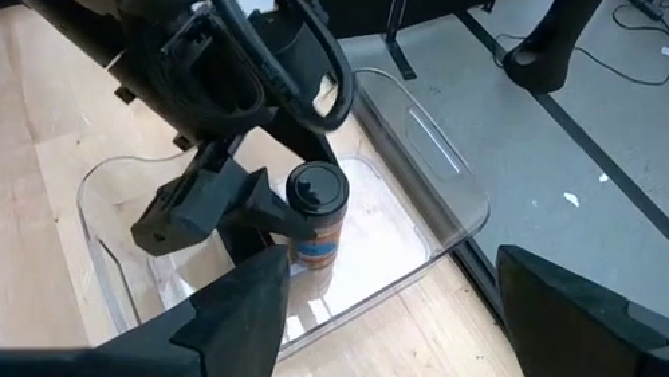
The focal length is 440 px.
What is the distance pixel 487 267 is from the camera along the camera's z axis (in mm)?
381

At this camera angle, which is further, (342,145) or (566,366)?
(342,145)

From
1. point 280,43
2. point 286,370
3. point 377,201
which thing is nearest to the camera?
point 280,43

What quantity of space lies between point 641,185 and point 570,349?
1.78 meters

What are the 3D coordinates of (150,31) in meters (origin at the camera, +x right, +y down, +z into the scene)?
(-0.090, -0.077, 0.214)

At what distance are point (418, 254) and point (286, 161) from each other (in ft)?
0.53

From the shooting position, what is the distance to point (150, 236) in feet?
0.73

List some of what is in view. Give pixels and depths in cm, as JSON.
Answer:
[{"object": "black-lidded jar", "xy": [319, 218], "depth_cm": 29.5}]

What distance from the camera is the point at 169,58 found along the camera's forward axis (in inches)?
8.73

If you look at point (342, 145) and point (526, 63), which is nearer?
point (342, 145)

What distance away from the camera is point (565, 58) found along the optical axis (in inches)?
63.16

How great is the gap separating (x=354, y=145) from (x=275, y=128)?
14.9 cm

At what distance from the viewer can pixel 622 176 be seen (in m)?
1.51

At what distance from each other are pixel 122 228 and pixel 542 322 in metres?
0.39

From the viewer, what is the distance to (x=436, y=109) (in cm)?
160.6

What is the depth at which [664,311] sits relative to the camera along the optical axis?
1.26 metres

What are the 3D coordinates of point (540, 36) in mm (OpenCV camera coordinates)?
(784, -575, 1602)

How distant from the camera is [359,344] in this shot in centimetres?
35.6
